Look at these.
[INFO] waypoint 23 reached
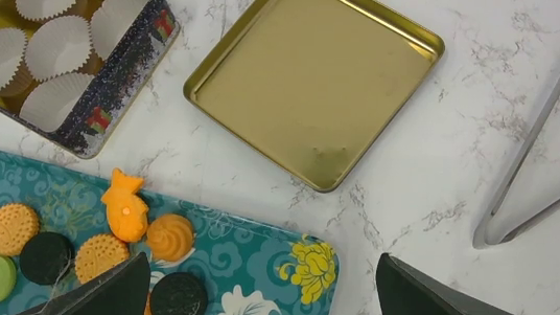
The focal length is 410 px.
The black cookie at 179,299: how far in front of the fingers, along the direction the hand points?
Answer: ~74 mm
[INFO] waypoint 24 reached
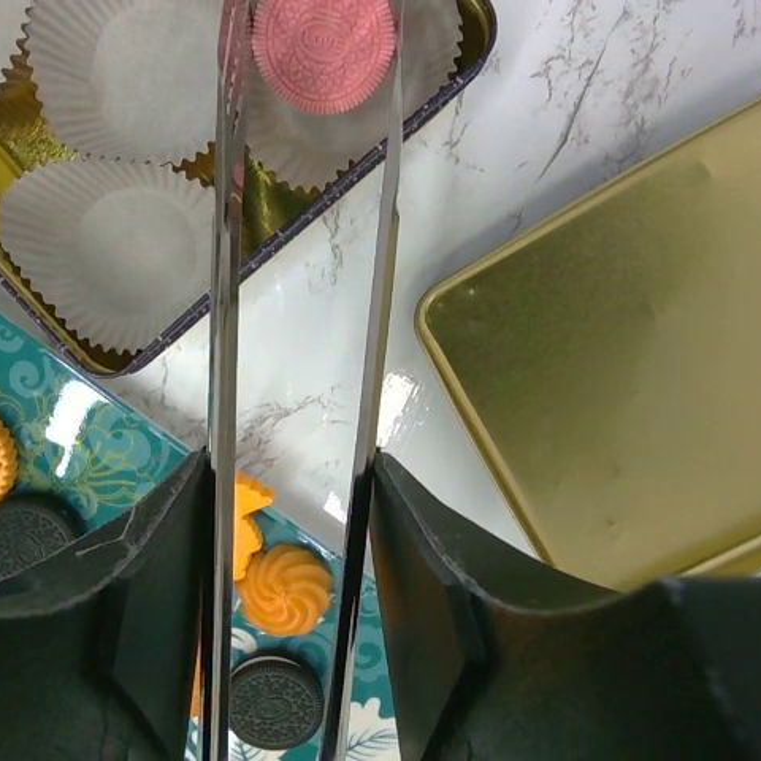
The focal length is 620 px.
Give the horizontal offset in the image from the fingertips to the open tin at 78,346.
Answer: left 73 mm
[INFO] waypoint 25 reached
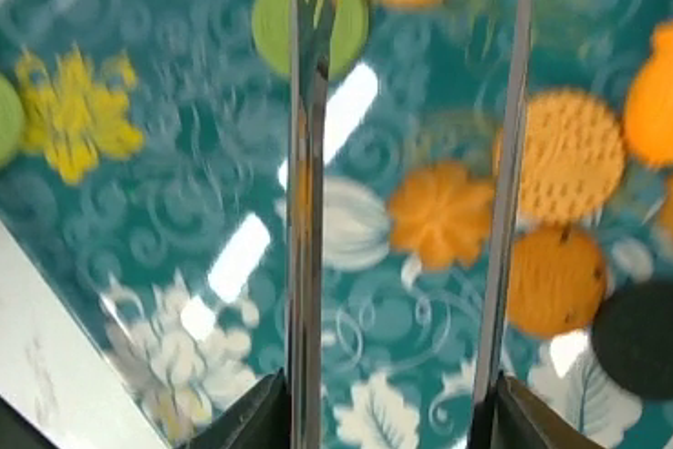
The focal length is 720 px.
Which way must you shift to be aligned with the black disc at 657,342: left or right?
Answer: right
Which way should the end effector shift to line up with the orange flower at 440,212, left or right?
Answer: right
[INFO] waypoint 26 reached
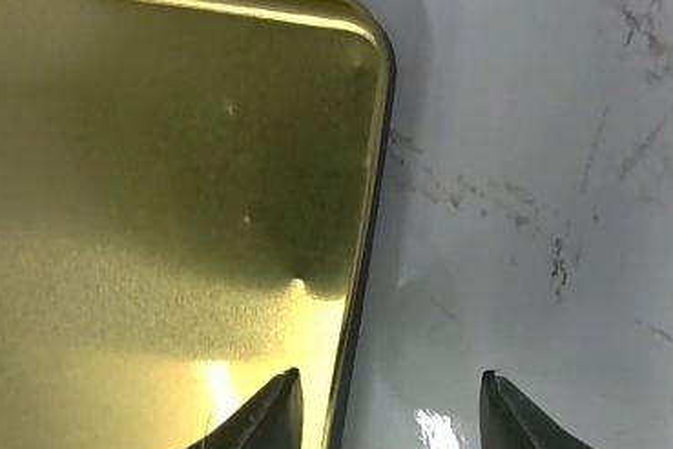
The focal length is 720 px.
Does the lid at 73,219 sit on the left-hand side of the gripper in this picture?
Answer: yes
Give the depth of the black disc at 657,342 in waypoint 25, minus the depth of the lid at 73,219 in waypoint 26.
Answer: 81 mm
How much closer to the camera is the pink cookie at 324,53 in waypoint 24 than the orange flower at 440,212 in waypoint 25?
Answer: 81 mm
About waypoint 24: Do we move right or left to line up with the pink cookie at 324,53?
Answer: right
